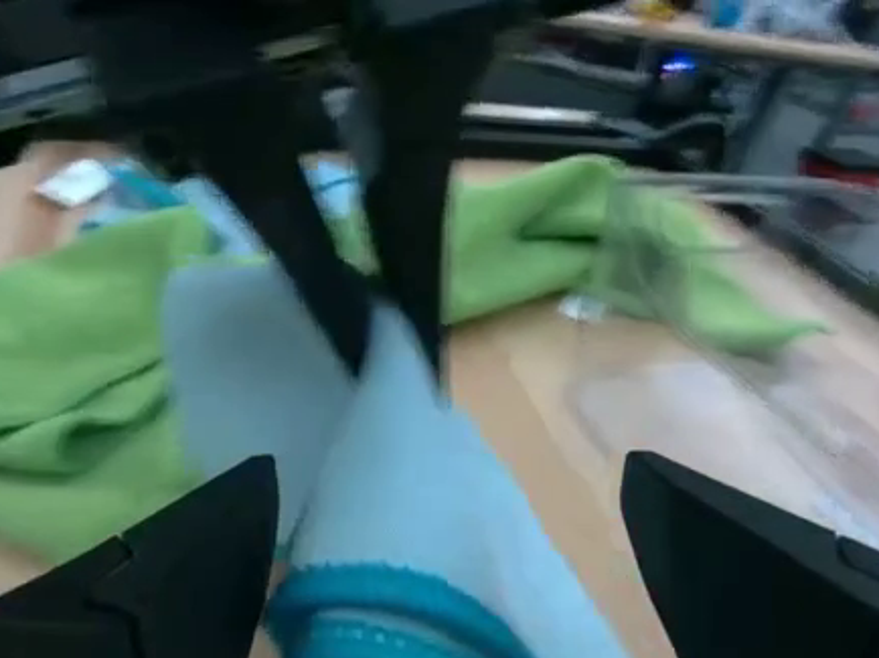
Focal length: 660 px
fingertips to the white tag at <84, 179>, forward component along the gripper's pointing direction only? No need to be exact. Approximately 36 cm.
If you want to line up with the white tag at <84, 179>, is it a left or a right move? Left.
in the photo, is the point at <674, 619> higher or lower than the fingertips Lower.
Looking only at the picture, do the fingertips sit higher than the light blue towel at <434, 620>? Yes.
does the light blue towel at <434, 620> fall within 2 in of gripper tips Yes.
